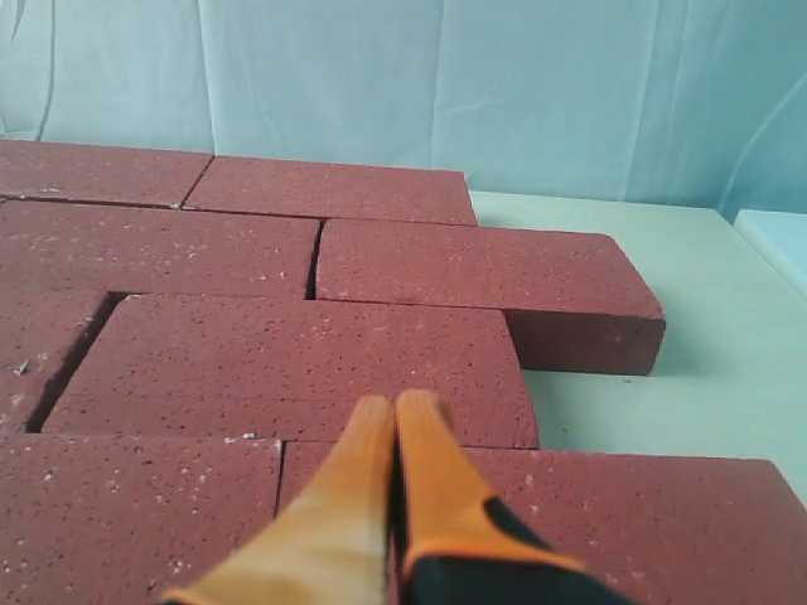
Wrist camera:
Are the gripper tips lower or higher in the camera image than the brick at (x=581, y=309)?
In the camera image, the gripper tips appear lower than the brick at (x=581, y=309).
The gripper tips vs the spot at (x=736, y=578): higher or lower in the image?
In the image, the gripper tips appear higher than the spot at (x=736, y=578).
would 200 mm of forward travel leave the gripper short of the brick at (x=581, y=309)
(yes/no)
Yes
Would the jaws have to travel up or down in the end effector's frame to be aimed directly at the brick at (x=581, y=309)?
The gripper should go down.
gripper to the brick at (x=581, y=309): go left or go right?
For the brick at (x=581, y=309), it's right.
